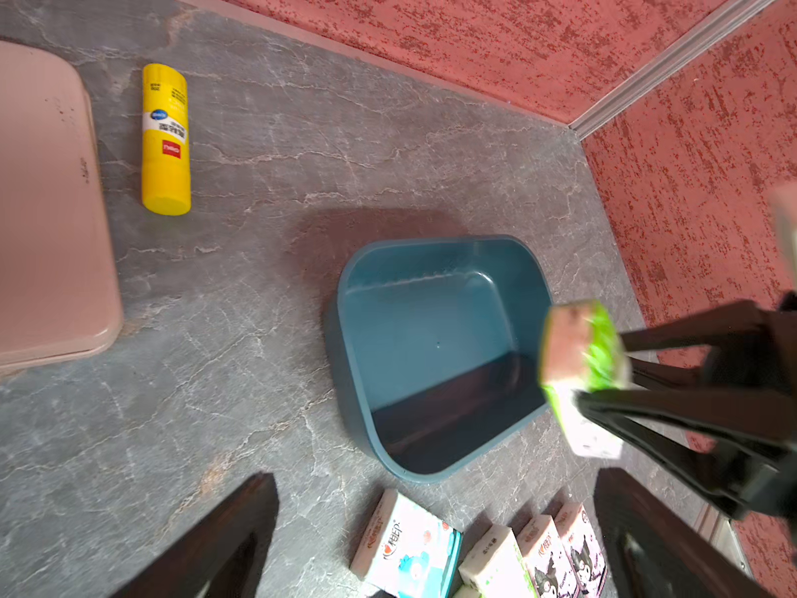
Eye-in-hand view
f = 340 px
I need the dark teal storage box at pixel (x=436, y=314) at the yellow tube at pixel (x=167, y=177). Do I move it left or right in the picture? Return JSON. Answer: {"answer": "left"}
Which way does the dark teal storage box at pixel (x=436, y=314) have to go in the picture to reach the yellow tube at pixel (x=167, y=177)? Up or down? Return JSON. Answer: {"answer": "up"}
So to get the yellow tube at pixel (x=167, y=177) to the dark teal storage box at pixel (x=436, y=314), are we moving it closer to the camera or farther from the camera? Return JSON. Answer: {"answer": "farther"}
